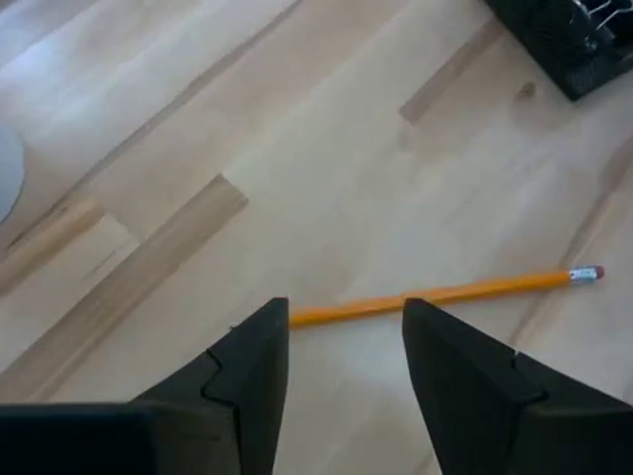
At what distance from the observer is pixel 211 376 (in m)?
0.065

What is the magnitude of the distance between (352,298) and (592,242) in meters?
0.140

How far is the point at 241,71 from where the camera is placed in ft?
0.806

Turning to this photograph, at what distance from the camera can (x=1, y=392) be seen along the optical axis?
18.2 cm

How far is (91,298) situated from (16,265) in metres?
0.040

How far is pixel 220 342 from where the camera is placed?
0.256 ft

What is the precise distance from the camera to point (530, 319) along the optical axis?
0.218m

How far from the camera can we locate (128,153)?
0.728ft

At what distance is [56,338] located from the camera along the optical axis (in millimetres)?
191

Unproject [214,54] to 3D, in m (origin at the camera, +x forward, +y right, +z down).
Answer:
(0.247, -0.059, -0.106)

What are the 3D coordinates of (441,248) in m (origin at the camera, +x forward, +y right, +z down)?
(0.225, 0.065, 0.006)

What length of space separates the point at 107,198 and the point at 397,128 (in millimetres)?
160

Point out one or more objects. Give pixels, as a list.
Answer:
- orange pencil (438, 297)

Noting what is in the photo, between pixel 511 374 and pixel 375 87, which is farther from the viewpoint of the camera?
pixel 375 87

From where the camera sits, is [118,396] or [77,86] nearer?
[118,396]

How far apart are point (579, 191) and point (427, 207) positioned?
0.093 meters

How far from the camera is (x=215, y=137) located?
0.230 meters
